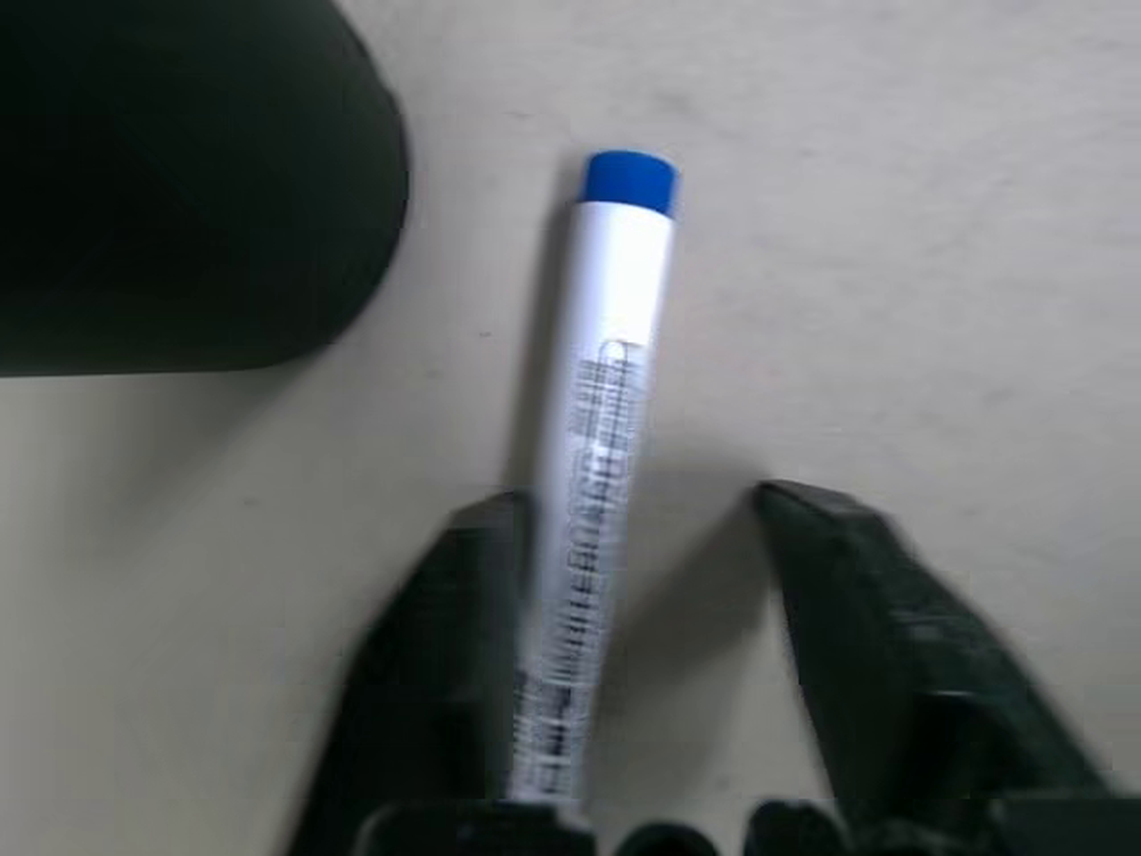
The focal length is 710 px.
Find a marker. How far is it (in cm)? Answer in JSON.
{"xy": [624, 213], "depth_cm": 10.0}
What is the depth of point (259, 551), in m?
0.122
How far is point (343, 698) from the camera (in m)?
0.068
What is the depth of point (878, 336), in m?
0.106
